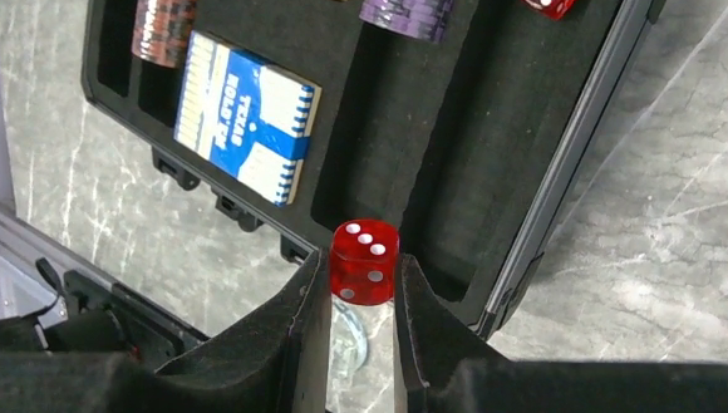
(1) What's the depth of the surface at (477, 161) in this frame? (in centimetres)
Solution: Somewhere near 25.1 cm.
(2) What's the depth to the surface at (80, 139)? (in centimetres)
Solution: Somewhere near 54.4 cm.
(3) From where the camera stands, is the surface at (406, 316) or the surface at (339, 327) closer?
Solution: Closer: the surface at (406, 316)
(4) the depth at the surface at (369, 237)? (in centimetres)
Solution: The surface at (369, 237) sits about 14.8 cm away.
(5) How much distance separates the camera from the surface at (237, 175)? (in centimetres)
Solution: Around 29.8 cm.
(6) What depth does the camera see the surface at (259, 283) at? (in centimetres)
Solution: It's 42.9 cm away.
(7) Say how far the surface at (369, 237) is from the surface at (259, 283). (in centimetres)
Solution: 29.8 cm
